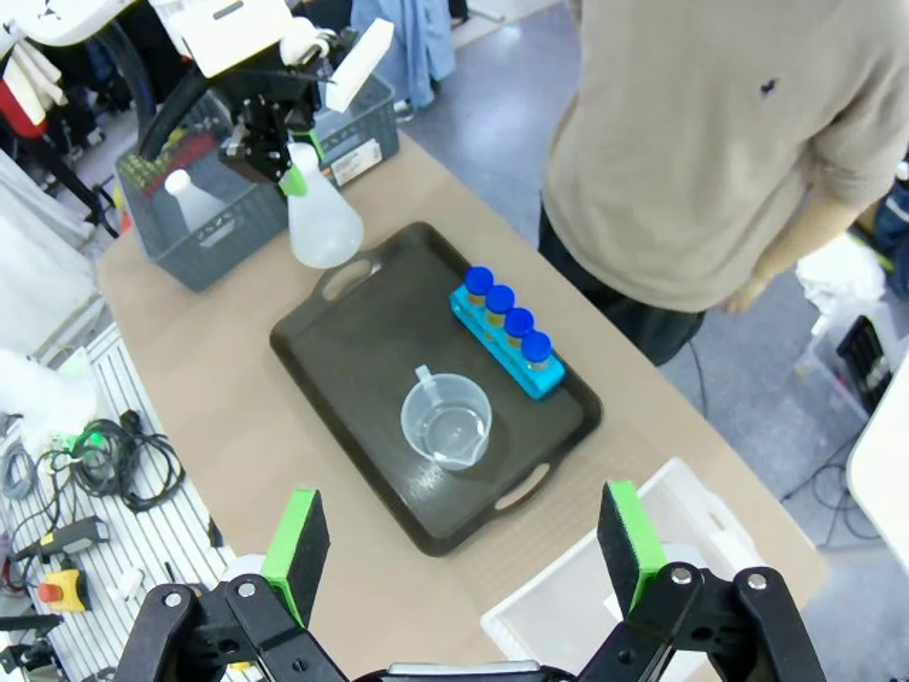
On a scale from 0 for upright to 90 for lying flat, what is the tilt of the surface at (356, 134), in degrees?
4°
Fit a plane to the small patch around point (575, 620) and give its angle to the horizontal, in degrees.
2°
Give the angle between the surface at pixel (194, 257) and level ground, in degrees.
86°
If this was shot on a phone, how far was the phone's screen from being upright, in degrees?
68°
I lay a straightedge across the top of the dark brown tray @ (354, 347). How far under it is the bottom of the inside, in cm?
2.1cm
